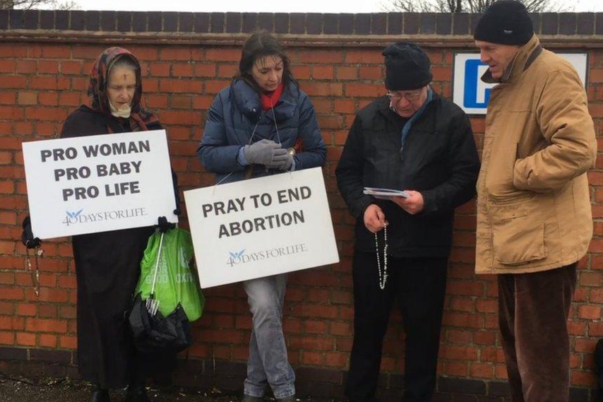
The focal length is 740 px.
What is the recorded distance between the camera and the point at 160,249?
3.80 metres

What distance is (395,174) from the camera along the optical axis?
365cm

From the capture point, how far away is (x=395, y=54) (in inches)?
138

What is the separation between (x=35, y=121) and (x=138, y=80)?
99 centimetres

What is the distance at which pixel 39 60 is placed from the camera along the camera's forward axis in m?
4.42

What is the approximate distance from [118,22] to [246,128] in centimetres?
118

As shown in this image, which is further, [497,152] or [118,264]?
[118,264]

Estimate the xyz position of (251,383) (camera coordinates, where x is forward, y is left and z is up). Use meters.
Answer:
(3.94, 0.27, -0.97)

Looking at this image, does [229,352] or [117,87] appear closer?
[117,87]

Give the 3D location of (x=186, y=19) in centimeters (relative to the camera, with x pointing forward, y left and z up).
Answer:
(427, 66, 104)

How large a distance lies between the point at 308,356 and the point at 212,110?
5.10 ft

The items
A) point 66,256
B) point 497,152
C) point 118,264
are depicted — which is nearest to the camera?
point 497,152

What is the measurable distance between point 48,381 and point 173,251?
1.39 meters

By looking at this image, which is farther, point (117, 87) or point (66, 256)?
point (66, 256)

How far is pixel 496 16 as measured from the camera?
3.11m

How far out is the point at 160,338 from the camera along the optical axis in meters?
3.65

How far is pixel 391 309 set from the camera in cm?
401

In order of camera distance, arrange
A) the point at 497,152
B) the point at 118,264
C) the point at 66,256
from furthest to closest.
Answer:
the point at 66,256, the point at 118,264, the point at 497,152

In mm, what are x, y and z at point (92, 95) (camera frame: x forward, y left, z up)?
(3793, 1064, 540)

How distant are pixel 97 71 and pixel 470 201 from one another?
2094 millimetres

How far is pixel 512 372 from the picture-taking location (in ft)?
11.4

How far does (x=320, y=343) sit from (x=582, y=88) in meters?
2.09

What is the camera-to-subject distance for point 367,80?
4142 mm
